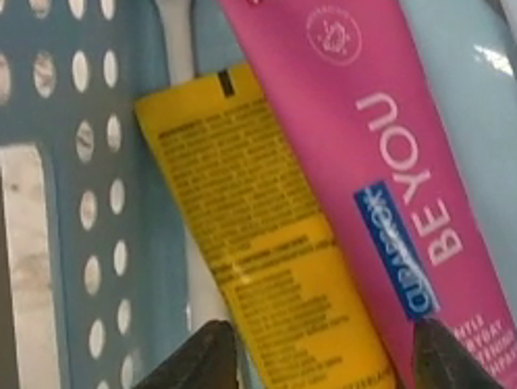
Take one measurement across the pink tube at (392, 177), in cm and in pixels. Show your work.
True size ≈ 3.4 cm
Edge pixels: (321, 203), (454, 155)
Size in the image = sqrt((454 - 321)^2 + (203 - 155)^2) = 141 px
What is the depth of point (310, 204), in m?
0.20
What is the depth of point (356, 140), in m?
0.18
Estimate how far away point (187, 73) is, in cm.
19.9
